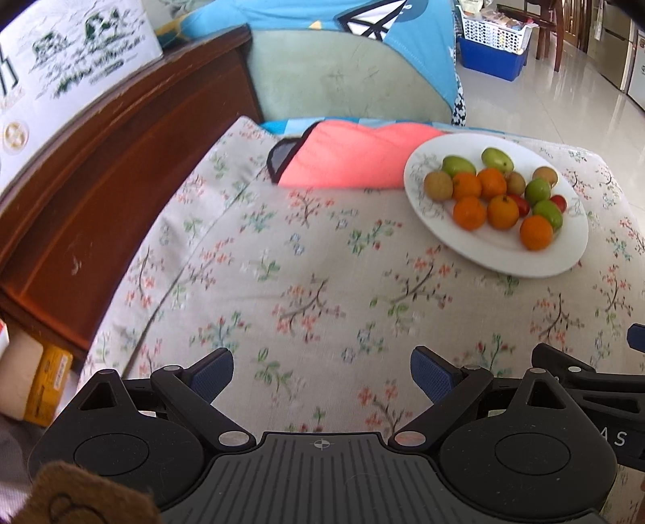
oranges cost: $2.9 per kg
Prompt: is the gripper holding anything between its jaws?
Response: No, it's empty.

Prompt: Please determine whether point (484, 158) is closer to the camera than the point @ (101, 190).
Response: no

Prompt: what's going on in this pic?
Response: A black robot gripper is held over a surface with a floral cloth, with a plate of mixed fruit and a pink cloth on the far side.

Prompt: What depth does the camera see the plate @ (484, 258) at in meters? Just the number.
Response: 0.217

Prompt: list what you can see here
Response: A white oval plate of fruit, a pink cloth, a floral tablecloth, a curved dark wooden panel, a blue and white basket, a yellow and white box and a black gripper.

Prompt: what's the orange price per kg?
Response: $2.9 per kg

